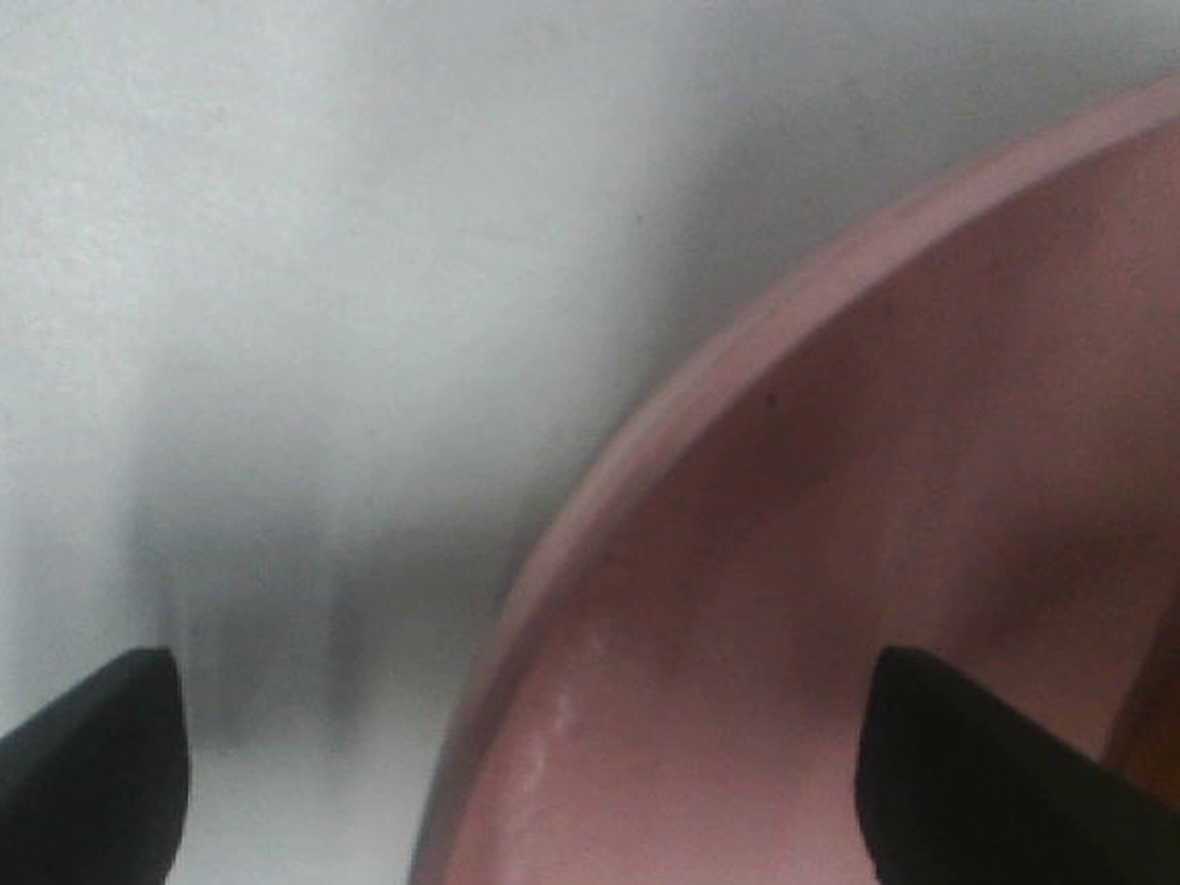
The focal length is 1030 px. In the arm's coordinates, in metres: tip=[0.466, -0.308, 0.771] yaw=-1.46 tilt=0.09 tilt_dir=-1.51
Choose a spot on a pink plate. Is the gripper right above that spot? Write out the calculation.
Pink plate: at (726, 685)
Going straight down, the gripper lands at: (517, 705)
Gap right in the picture ≈ 0.025 m
Gap up in the picture ≈ 0.001 m
Picture right, in the arm's axes = (cos(yaw), sin(yaw)) = (cos(-1.46), sin(-1.46)) = (0.111, -0.994)
Picture up, in the arm's axes = (-sin(yaw), cos(yaw)) = (0.994, 0.111)
Move = gap right × picture right + gap up × picture up = 0.025 × (0.111, -0.994) + 0.001 × (0.994, 0.111) = (0.004, -0.025) m
New position = tip + move = (0.466, -0.308) + (0.004, -0.025) = (0.470, -0.333) m
Length of the move = √(0.004² + (-0.025)²) = 0.025 m
Lined up (within 0.02 m)? 0.025 ≥ 0.02, so no
